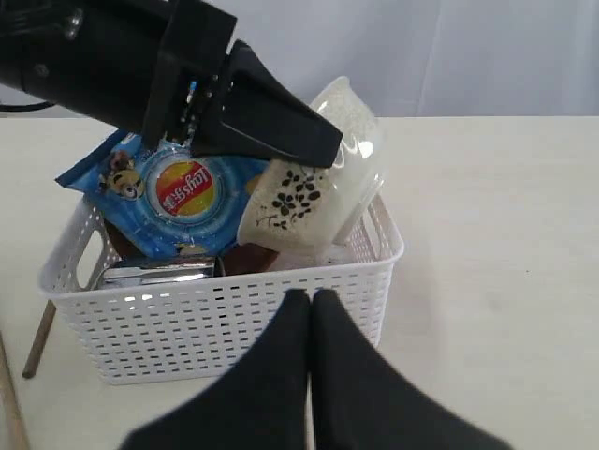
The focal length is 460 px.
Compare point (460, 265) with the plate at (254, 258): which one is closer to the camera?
The plate at (254, 258).
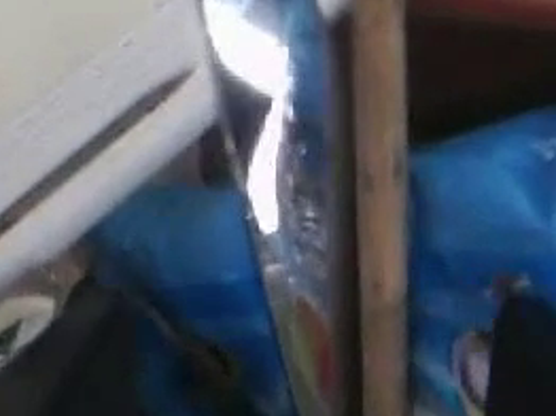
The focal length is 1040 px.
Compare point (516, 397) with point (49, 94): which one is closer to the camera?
Point (516, 397).
